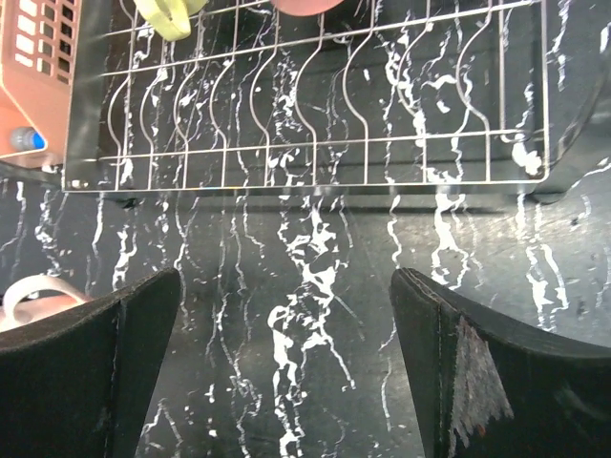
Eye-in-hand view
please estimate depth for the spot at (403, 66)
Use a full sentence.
From the lens, the spot at (403, 66) is about 30.1 cm away.

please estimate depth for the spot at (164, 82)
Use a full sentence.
From the lens, the spot at (164, 82) is about 39.2 cm away.

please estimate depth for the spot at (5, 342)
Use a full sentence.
From the lens, the spot at (5, 342) is about 7.3 cm away.

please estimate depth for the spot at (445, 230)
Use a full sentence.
From the lens, the spot at (445, 230) is about 27.8 cm away.

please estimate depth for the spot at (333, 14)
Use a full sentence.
From the lens, the spot at (333, 14) is about 32.7 cm away.

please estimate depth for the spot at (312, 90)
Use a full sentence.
From the lens, the spot at (312, 90) is about 32.9 cm away.

